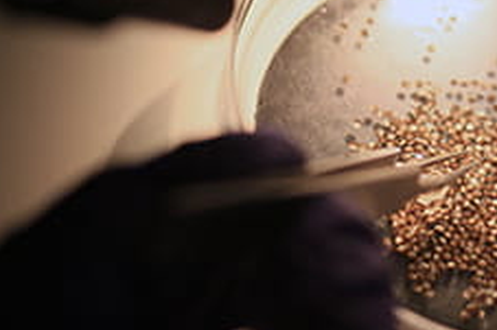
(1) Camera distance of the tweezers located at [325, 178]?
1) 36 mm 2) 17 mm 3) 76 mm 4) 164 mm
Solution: 4
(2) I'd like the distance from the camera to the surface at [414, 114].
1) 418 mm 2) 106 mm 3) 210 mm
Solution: 3
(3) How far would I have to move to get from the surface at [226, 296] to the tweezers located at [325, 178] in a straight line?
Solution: 21 mm
